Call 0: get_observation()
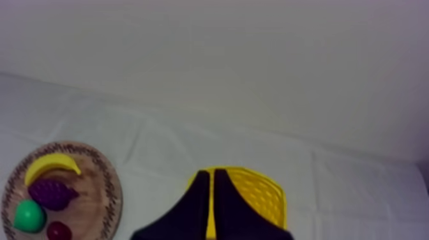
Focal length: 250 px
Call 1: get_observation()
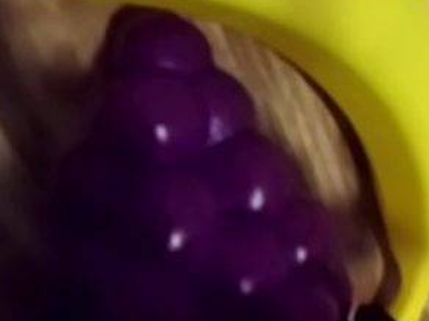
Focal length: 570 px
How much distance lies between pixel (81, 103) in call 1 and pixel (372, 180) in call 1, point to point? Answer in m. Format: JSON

{"estimate_m": 0.069}

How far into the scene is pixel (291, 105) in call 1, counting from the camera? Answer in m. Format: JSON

{"estimate_m": 0.120}

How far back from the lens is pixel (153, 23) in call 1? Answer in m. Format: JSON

{"estimate_m": 0.098}

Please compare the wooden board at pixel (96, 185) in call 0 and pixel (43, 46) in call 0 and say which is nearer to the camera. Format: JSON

{"estimate": "wooden board at pixel (96, 185) in call 0"}

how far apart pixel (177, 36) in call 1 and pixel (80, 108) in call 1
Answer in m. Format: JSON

{"estimate_m": 0.022}

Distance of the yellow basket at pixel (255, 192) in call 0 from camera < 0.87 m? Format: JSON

{"estimate": true}

